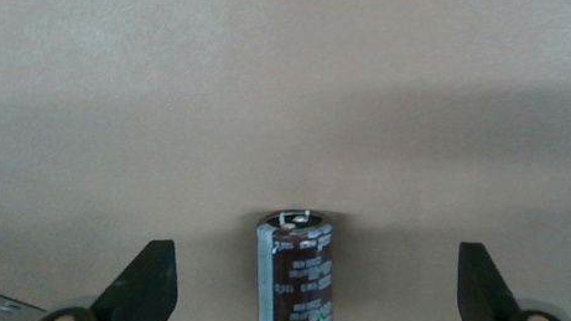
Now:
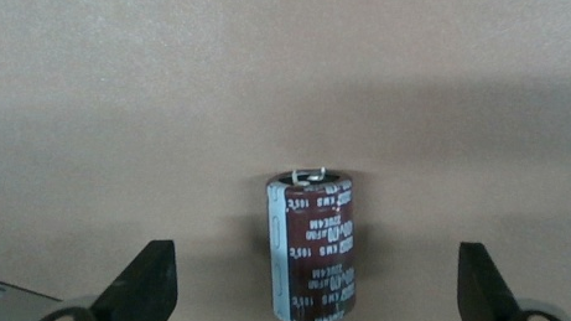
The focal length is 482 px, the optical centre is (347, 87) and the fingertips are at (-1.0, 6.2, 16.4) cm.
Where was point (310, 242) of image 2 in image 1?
[293, 280]
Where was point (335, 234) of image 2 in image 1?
[314, 273]
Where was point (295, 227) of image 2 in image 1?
[280, 267]
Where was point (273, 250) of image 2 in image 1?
[260, 284]
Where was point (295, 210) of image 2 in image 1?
[280, 251]
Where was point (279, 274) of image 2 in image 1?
[265, 306]
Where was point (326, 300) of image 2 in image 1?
out of view
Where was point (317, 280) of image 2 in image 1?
[298, 313]
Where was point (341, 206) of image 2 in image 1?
[321, 248]
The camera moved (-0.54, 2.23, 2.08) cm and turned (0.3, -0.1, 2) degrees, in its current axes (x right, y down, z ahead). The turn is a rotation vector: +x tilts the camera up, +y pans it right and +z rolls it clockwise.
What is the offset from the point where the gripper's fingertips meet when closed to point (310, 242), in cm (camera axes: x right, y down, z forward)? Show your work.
Match in image 1: (293, 280)
Lens distortion: small
Corrected for the turn = (293, 280) rotated by (-0.3, 0.1, -2) degrees = (301, 285)
Parallax in y = 285 - 242 = 43 px
Pixels from centre = 285 - 87 = 198 px
Depth = (focal length · move down - pixels from centre · move ahead) / parallax = (482 · 2.23 - 198 · 2.08) / 43 = (1074.86 - 411.84) / 43 = 663.02 / 43 = 15.4 cm
Right of the camera = (x - centre x) · depth / focal length = (310 - 347) · 15.4 / 482 = -1.2 cm
Down from the camera = (y - centre y) · depth / focal length = (242 - 87) · 15.4 / 482 = 5.0 cm
Offset = (right, down, depth) - fingertips = (-1.2, 5.0, 15.4) - (-1.0, 6.2, 16.4) = (-0.2, -1.2, -1.0) cm
Would closing now pinch that exact spot? maybe
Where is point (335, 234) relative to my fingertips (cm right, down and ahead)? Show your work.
Match in image 1: (314, 273)
Lens distortion: small
Corrected for the turn = (314, 273) rotated by (-0.3, 0.1, -2) degrees = (321, 277)
Parallax in y = 277 - 234 = 43 px
Pixels from centre = 277 - 87 = 190 px
Depth = (focal length · move down - pixels from centre · move ahead) / parallax = (482 · 2.23 - 190 · 2.08) / 43 = (1074.86 - 395.2) / 43 = 679.66 / 43 = 15.8 cm
Right of the camera = (x - centre x) · depth / focal length = (335 - 347) · 15.8 / 482 = -0.4 cm
Down from the camera = (y - centre y) · depth / focal length = (234 - 87) · 15.8 / 482 = 4.8 cm
Offset = (right, down, depth) - fingertips = (-0.4, 4.8, 15.8) - (-1.0, 6.2, 16.4) = (0.6, -1.4, -0.6) cm
Would closing now pinch that exact spot? maybe
